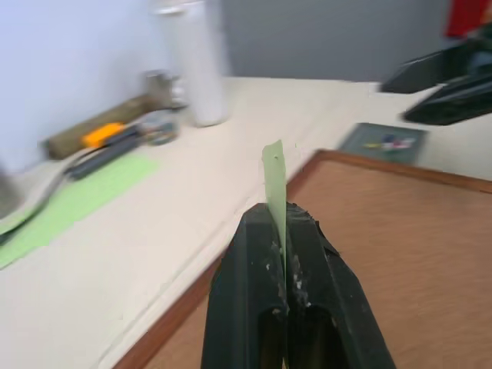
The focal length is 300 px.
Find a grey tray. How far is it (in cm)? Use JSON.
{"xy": [384, 142], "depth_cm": 39.6}
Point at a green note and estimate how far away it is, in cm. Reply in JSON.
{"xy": [273, 181], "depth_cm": 9.0}
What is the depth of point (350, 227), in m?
0.276
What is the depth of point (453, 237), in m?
0.247
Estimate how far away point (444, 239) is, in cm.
24.8
